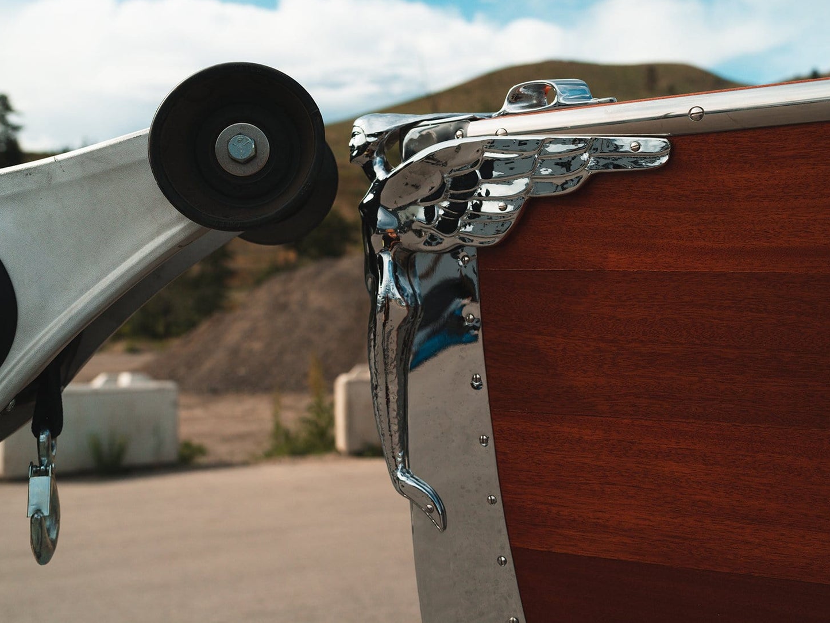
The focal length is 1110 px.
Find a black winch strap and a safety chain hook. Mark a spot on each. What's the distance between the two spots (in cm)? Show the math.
Black winch strap: at (53, 391), depth: about 100.2 cm
Safety chain hook: at (44, 500), depth: about 95.4 cm
Gap in the image plane: about 8.9 cm
Depth gap = 100.2 - 95.4 = 4.8 cm
Straight-line distance = sqrt(gap in the image plane^2 + depth gap^2) = sqrt(8.9^2 + 4.8^2) = 10.1 cm
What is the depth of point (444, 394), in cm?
91.5
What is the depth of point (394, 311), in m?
0.905
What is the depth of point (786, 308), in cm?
84.7
